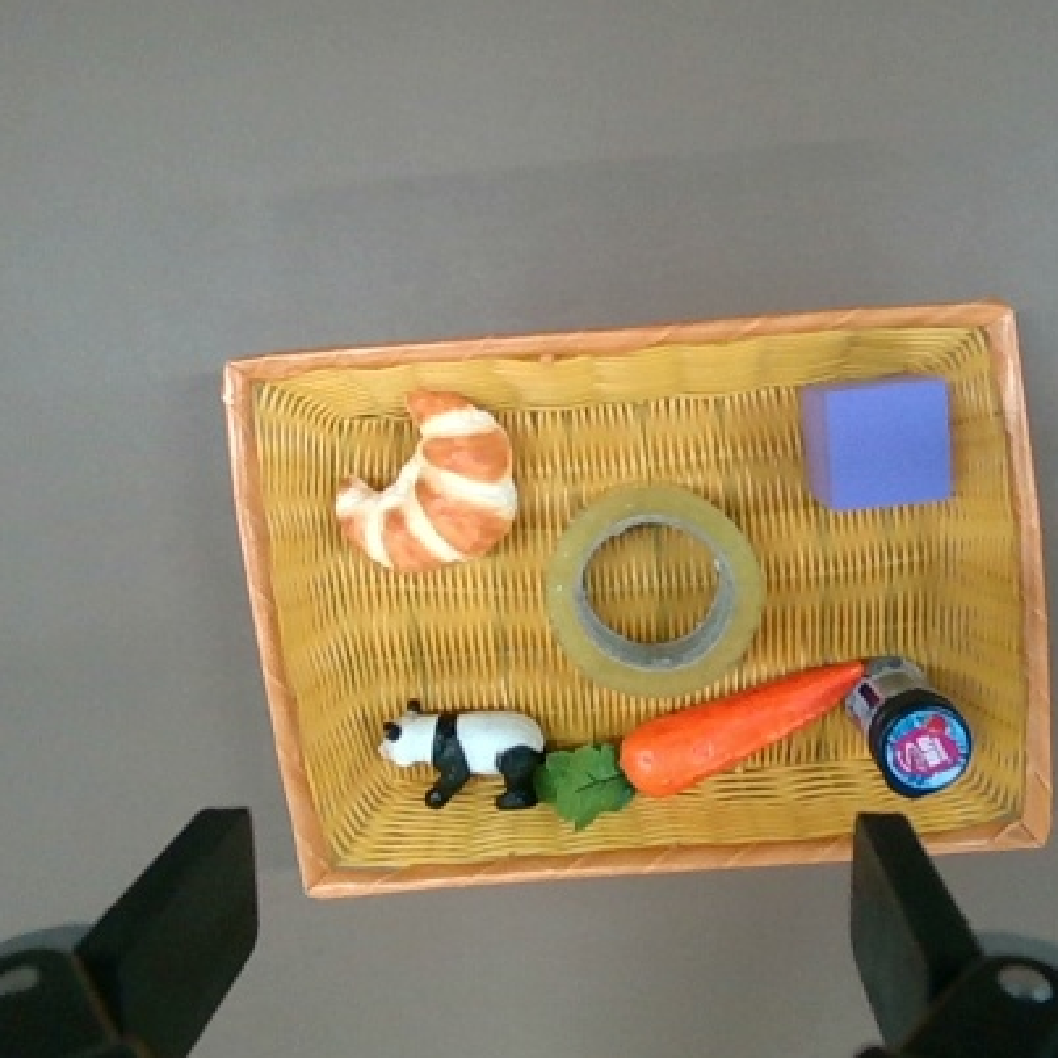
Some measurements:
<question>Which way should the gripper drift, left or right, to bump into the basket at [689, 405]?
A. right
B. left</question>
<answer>A</answer>
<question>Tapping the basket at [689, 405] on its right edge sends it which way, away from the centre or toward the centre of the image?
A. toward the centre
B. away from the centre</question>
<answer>A</answer>
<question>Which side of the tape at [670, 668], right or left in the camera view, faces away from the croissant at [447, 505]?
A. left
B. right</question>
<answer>B</answer>
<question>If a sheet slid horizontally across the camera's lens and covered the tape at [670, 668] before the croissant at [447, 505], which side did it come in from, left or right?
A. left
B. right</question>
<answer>B</answer>
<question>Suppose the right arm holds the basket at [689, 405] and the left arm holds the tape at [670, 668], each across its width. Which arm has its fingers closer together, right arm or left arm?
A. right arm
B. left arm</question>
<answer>B</answer>
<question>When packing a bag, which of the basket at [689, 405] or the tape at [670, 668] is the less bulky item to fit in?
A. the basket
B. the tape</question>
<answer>B</answer>
